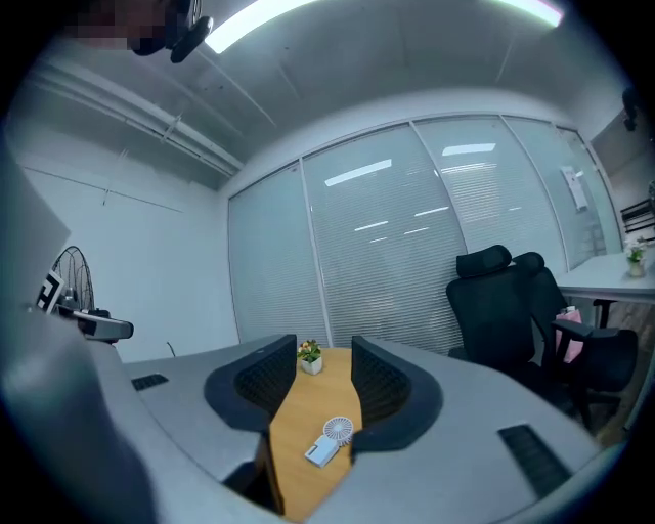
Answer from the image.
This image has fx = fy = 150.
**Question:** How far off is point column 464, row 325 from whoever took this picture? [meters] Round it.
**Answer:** 0.66 meters

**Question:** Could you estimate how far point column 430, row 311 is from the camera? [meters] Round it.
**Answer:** 0.89 meters

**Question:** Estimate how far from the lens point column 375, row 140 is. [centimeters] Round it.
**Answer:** 116 centimeters

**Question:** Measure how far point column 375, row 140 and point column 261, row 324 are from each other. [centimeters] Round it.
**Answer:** 203 centimeters

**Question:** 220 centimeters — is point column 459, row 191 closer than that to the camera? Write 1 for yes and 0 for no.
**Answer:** 1

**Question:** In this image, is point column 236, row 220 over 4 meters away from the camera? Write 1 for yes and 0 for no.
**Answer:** 0

